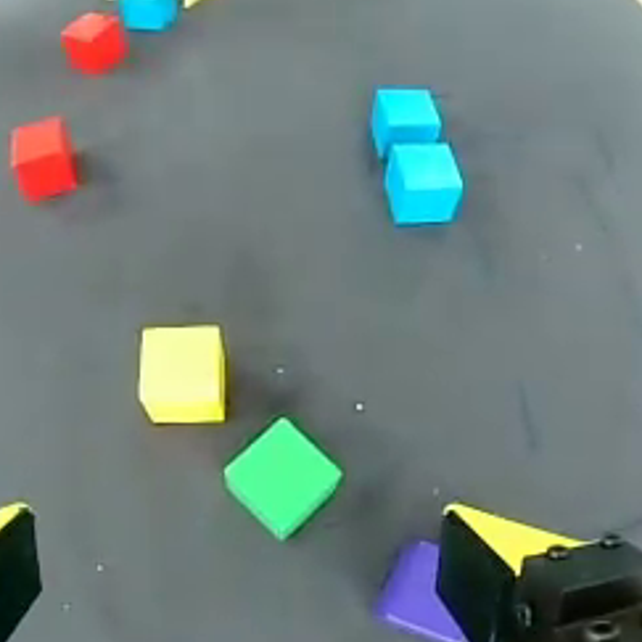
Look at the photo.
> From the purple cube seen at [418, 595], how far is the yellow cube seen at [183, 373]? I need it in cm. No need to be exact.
About 12 cm.
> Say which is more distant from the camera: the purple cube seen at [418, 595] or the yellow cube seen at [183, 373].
The yellow cube.
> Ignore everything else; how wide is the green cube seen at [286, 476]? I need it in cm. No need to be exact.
About 3 cm.
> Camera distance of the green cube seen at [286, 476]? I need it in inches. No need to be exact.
About 7 in.
